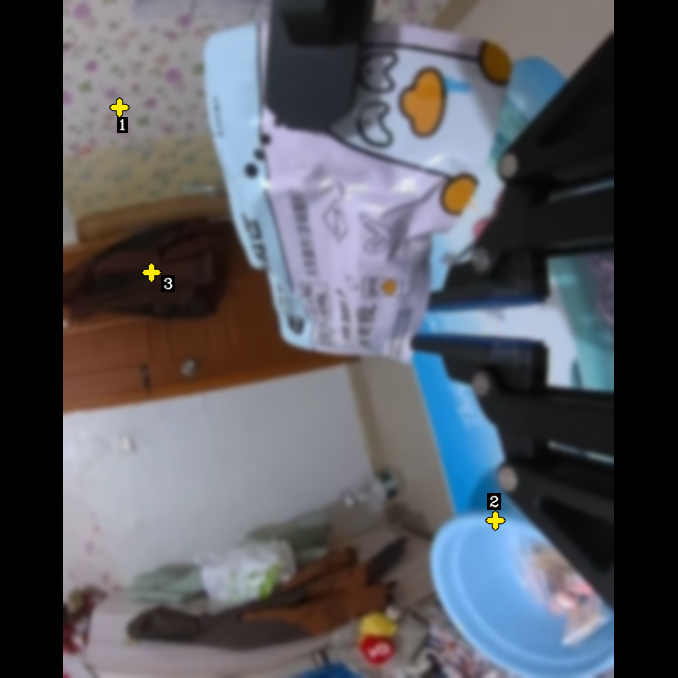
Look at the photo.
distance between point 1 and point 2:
1.4 m
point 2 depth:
0.2 m
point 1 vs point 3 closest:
point 1
